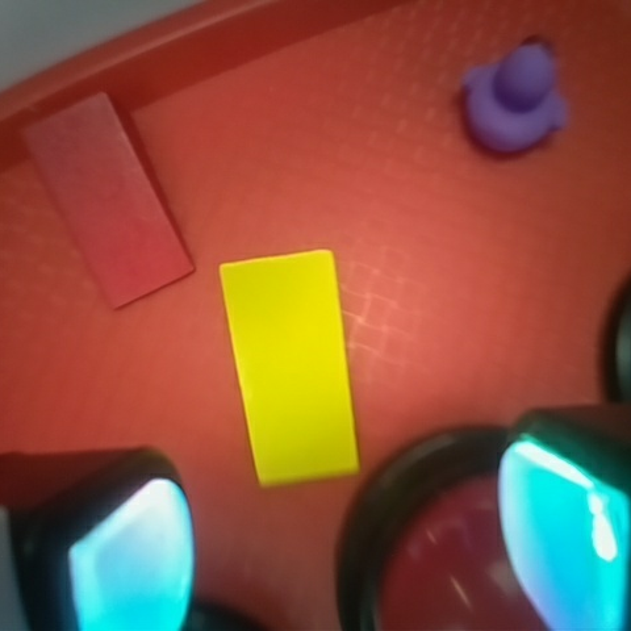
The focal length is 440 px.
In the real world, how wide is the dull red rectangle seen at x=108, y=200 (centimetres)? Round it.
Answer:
About 3 centimetres.
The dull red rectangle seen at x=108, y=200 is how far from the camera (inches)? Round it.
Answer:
About 5 inches.
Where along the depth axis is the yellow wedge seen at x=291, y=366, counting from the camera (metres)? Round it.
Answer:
About 0.12 metres.
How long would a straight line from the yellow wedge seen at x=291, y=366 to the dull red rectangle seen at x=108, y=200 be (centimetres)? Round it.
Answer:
About 8 centimetres.
